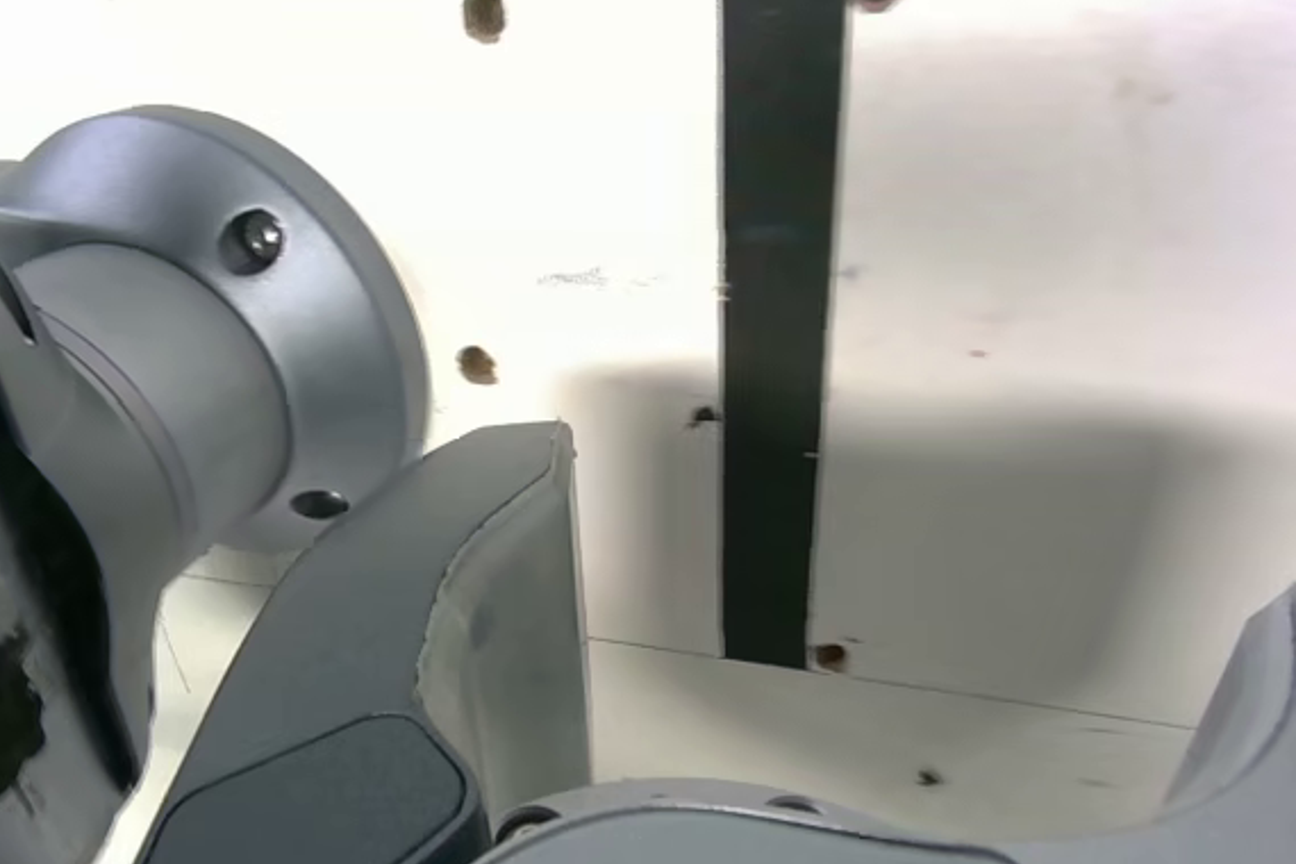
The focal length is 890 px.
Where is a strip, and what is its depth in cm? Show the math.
Position in the image: (781, 305)
Endpoints: (722, 316), (829, 317)
Apparent size = √((829 − 722)² + (317 − 316)²) = 107 px
True size ≈ 1.9 cm
Depth = focal length × true size / apparent size = 890 × 1.9 / 107 = 15.8 cm
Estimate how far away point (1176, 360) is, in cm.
14.8
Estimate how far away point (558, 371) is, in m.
0.186
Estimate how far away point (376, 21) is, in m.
0.158
